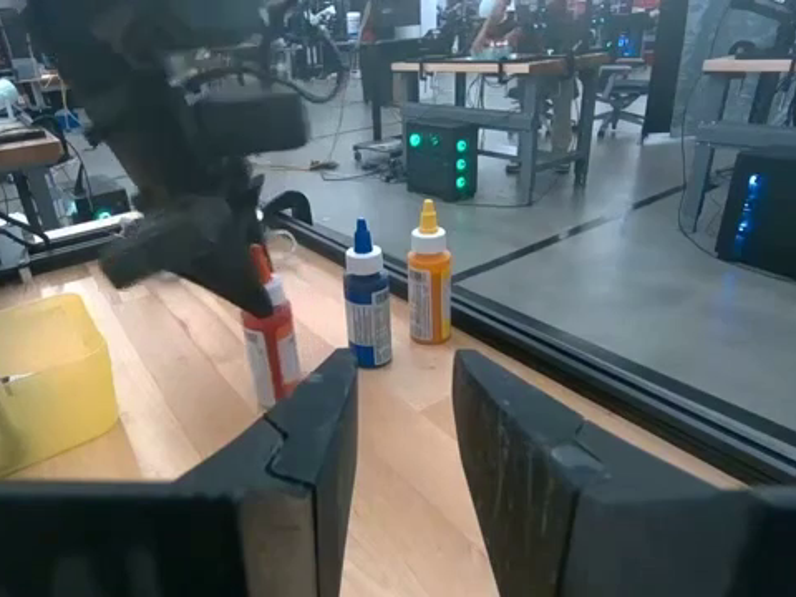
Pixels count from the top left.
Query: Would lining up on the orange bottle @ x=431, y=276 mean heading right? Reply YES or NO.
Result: YES
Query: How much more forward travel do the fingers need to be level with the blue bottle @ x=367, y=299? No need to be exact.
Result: 0.28 m
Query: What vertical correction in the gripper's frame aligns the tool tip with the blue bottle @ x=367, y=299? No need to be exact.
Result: 0.09 m down
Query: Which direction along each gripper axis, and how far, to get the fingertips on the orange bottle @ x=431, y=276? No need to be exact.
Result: 0.06 m to the right, 0.08 m down and 0.32 m forward
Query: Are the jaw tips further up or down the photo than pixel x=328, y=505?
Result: up
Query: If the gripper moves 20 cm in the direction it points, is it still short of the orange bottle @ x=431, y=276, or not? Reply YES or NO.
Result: YES
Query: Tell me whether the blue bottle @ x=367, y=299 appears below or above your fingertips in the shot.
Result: above
